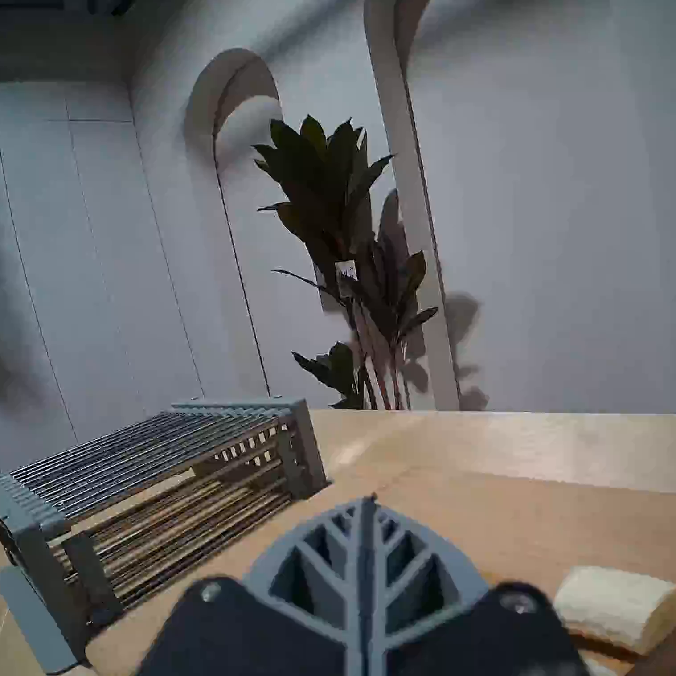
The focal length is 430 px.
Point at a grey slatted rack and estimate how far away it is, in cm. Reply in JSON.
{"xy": [246, 469], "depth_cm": 34.4}
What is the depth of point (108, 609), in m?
0.24
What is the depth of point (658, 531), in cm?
20.9
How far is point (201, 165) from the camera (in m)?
2.28
